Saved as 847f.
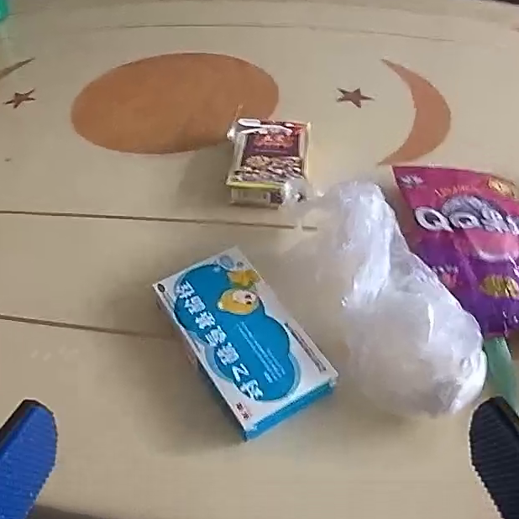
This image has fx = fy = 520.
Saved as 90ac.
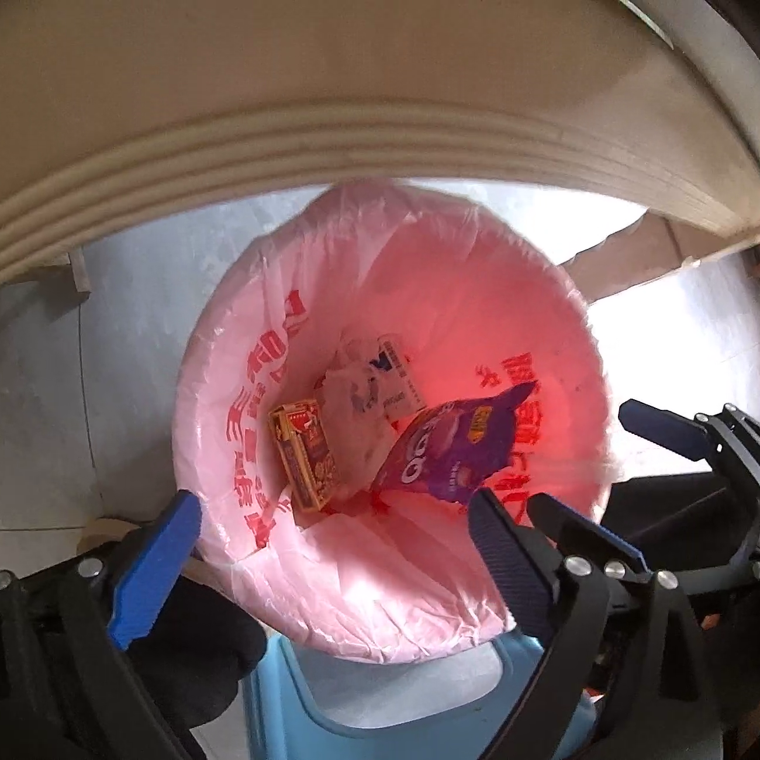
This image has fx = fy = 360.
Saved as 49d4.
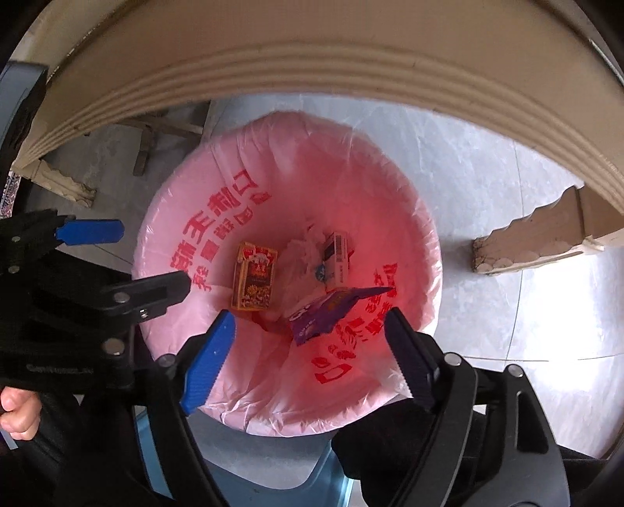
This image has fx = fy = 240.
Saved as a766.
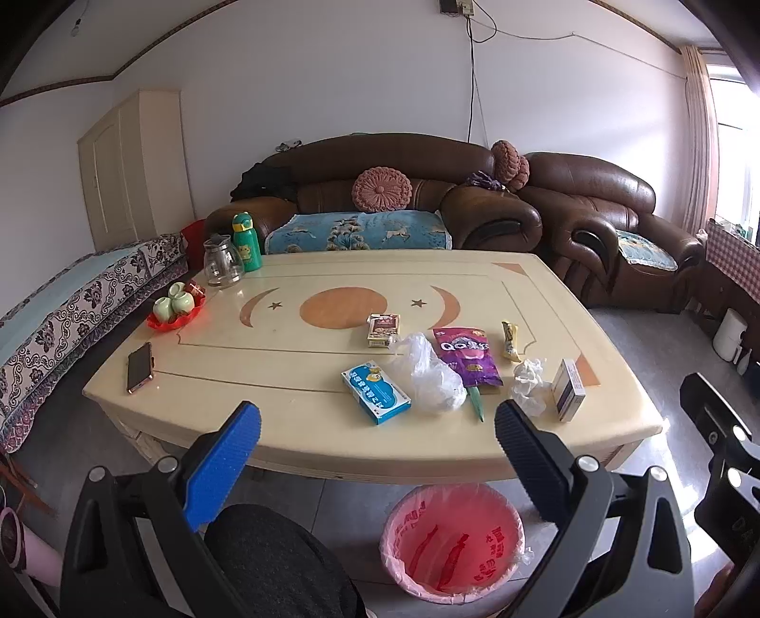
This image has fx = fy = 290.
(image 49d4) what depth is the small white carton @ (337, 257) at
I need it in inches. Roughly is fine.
14

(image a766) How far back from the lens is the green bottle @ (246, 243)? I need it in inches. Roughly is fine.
35

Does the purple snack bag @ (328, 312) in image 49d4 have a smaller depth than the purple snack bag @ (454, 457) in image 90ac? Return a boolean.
True

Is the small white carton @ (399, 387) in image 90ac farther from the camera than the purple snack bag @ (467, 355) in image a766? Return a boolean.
False

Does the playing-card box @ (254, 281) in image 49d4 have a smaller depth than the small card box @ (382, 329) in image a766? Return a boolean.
True

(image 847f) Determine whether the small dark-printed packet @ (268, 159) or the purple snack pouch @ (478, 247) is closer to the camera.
purple snack pouch

